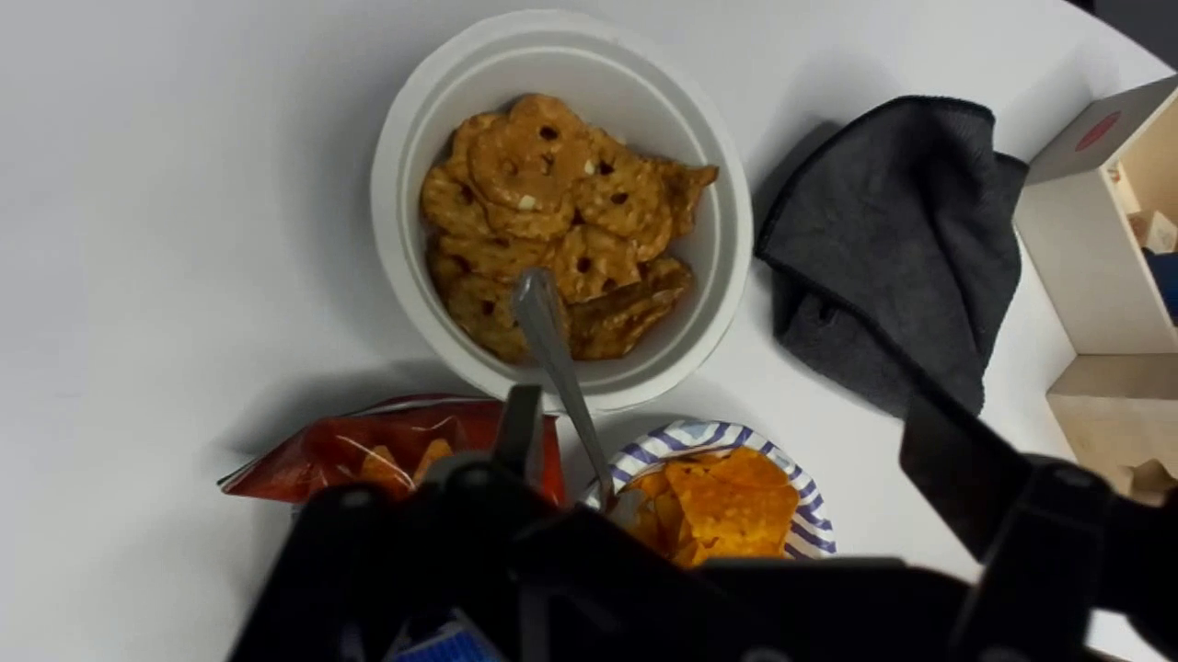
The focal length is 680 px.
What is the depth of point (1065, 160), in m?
0.427
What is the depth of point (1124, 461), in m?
0.434
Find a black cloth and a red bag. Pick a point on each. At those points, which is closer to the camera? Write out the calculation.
Black cloth: pixel (885, 242), depth: about 35.7 cm
Red bag: pixel (370, 444), depth: about 23.7 cm
Depths: 23.7 < 35.7
Closer to the camera: red bag
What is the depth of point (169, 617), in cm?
24.7
